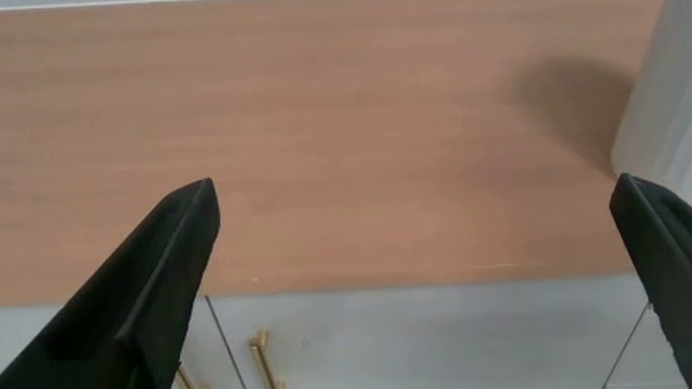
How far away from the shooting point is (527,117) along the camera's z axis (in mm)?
553

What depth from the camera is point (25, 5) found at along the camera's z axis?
885 mm

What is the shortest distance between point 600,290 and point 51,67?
0.712 meters

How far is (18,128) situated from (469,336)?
538 mm

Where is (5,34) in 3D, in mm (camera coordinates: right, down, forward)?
(-502, -235, 812)

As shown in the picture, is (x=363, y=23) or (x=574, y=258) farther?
(x=363, y=23)

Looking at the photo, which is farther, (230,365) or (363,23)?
(363,23)

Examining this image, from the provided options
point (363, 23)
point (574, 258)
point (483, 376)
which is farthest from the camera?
point (363, 23)

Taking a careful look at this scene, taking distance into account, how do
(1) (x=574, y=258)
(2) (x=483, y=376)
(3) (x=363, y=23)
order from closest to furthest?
(1) (x=574, y=258) < (2) (x=483, y=376) < (3) (x=363, y=23)

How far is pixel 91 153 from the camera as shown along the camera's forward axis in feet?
1.838

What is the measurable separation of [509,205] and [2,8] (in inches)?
34.61

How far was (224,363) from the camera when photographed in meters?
0.484

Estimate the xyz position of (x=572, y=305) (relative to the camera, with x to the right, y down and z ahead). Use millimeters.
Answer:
(193, 94, 432)

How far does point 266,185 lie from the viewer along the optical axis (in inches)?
19.63

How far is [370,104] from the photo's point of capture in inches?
23.25

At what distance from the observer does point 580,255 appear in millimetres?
404

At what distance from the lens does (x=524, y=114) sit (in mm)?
556

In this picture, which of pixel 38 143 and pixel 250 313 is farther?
pixel 38 143

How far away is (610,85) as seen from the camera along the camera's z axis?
59.1 centimetres

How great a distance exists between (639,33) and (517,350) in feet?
1.562

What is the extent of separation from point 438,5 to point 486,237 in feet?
1.588

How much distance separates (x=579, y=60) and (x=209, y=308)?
1.705 ft

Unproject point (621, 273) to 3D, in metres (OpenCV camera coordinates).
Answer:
(0.213, 0.061, 0.392)
